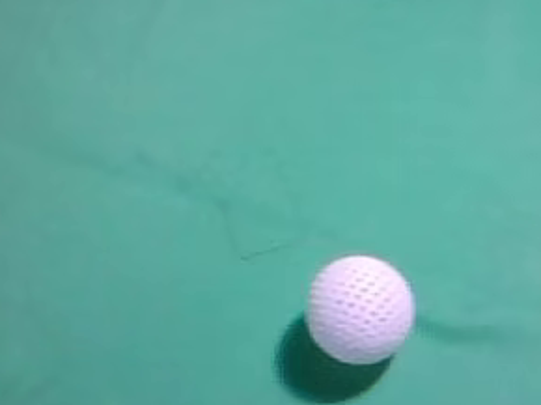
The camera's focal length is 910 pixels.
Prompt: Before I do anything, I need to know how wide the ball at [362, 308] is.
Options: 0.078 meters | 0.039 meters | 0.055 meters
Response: 0.039 meters

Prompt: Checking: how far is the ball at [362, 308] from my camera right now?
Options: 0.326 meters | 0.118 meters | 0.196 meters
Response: 0.326 meters

